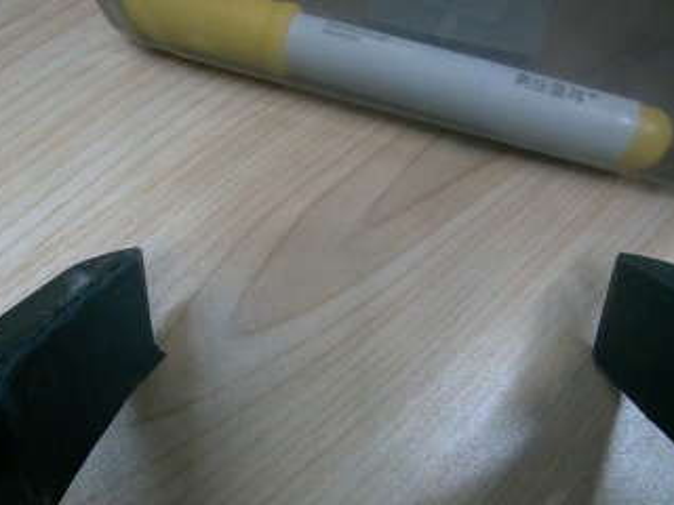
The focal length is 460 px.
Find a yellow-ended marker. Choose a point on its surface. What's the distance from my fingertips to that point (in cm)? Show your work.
Where the fingertips would meet: at (369, 283), depth ≈ 11.4 cm
Yellow-ended marker: at (514, 106), depth ≈ 10.6 cm
Forward = object depth − fingertip depth = 10.6 − 11.4 = -0.8 cm
Right of the fingertips ≈ 3.3 cm
Down from the fingertips ≈ -4.2 cm
Straight-line distance = √(forward² + right² + down²) = √((-0.8)² + 3.3² + (-4.2)²) = 5.4 cm
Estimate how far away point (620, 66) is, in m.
0.13
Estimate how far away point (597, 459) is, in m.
0.09
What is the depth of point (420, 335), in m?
0.10
